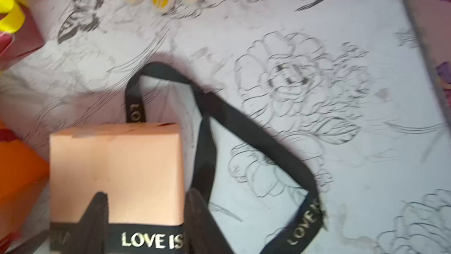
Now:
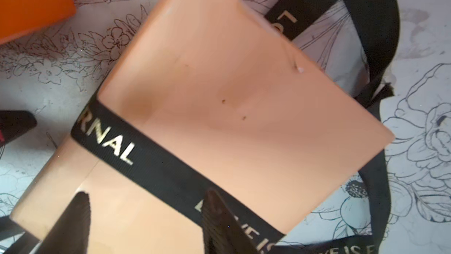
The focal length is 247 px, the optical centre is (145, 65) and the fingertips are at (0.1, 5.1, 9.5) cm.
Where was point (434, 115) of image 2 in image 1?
[264, 83]
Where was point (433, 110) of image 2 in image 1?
[260, 81]
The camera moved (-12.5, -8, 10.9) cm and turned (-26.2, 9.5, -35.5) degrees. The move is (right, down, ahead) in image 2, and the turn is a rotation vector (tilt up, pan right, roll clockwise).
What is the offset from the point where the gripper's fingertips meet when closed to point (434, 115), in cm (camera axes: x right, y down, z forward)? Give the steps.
Same point in image 1: (264, 83)
Lens distortion: small
Corrected for the turn = (264, 83) rotated by (26.2, -9.5, 35.5) degrees = (223, 28)
Shift in x = 223 - 434 = -211 px
Pixels from centre = 223 - 145 = 78 px
Depth = (focal length * move right - pixels from centre * move ahead) / shift = (247 * (-12.5) - 78 * 10.9) / (-211) = (-3087.5 - 850.2) / (-211) = -3937.7 / (-211) = 18.7 cm
Right of the camera ≈ 22.0 cm
Down from the camera ≈ 3.6 cm
From the fingertips = (right, down, depth) - fingertips = (22.0, 3.6, 18.7) - (0.1, 5.1, 9.5) = (21.9, -1.5, 9.2) cm
If I closed now, would that point be between the fingertips? no
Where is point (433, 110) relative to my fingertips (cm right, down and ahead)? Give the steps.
Same point in image 1: (260, 81)
Lens distortion: small
Corrected for the turn = (260, 81) rotated by (26.2, -9.5, 35.5) degrees = (221, 25)
Shift in x = 221 - 433 = -212 px
Pixels from centre = 221 - 145 = 76 px
Depth = (focal length * move right - pixels from centre * move ahead) / shift = (247 * (-12.5) - 76 * 10.9) / (-212) = (-3087.5 - 828.4) / (-212) = -3915.9 / (-212) = 18.5 cm
Right of the camera ≈ 21.7 cm
Down from the camera ≈ 3.2 cm
From the fingertips = (right, down, depth) - fingertips = (21.7, 3.2, 18.5) - (0.1, 5.1, 9.5) = (21.6, -1.9, 9.0) cm
If I closed now, would that point be between the fingertips? no
